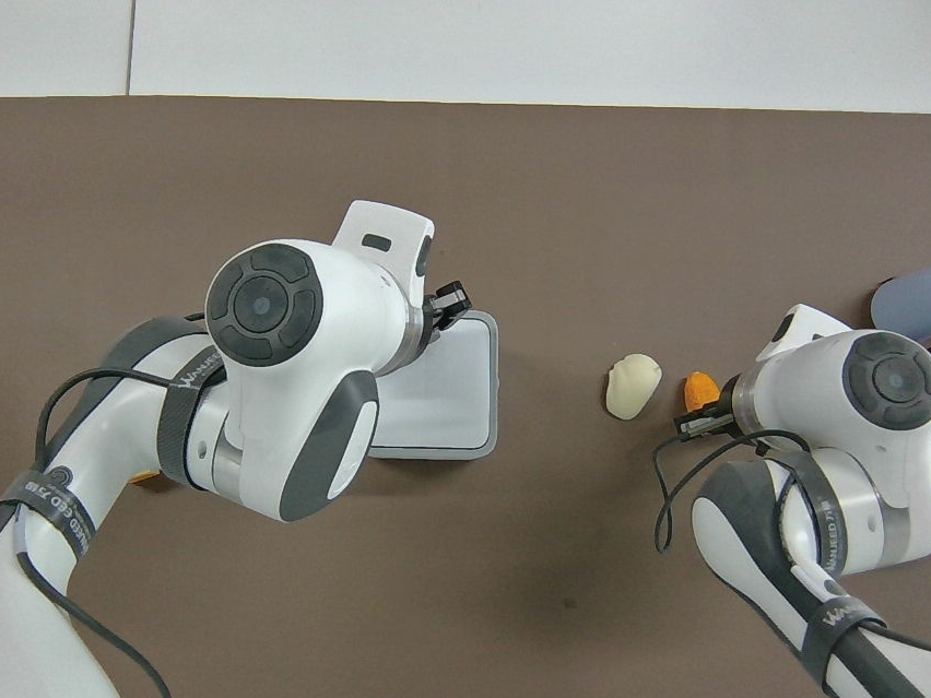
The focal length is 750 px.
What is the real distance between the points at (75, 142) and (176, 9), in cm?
21.4
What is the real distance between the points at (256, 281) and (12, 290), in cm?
62.1
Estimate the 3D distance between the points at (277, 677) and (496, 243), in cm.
56.3
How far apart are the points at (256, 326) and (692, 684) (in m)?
0.68
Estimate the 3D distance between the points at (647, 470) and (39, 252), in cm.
76.5
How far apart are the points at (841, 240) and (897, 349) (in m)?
0.45
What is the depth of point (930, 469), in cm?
53.1
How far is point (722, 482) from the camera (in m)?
0.56
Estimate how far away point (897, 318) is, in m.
0.84
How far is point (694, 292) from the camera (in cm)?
89.8
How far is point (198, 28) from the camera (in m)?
0.94
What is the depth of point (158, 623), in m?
0.84
